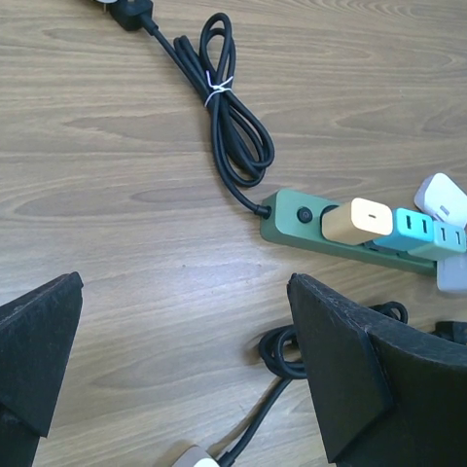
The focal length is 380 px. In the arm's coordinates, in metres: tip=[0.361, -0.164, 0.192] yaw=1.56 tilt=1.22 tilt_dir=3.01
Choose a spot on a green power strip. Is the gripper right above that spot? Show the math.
Green power strip: pixel (282, 229)
Going straight down, the gripper lands at: (126, 321)
Error right in the image ~ 0.131 m
Error up in the image ~ 0.082 m
Image right, in the arm's axes = (cos(yaw), sin(yaw)) = (cos(1.56), sin(1.56)) = (0.011, 1.000)
Image up, in the arm's axes = (-sin(yaw), cos(yaw)) = (-1.000, 0.011)
Move = error right * image right + error up * image up = 0.131 * (0.011, 1.000) + 0.082 * (-1.000, 0.011) = (-0.081, 0.132) m
New position = tip + move = (0.361, -0.164) + (-0.081, 0.132) = (0.280, -0.032) m
Length of the move = sqrt((-0.081)**2 + 0.132**2) = 0.155 m
Lined up (within 0.02 m)? 0.155 >= 0.02, so no
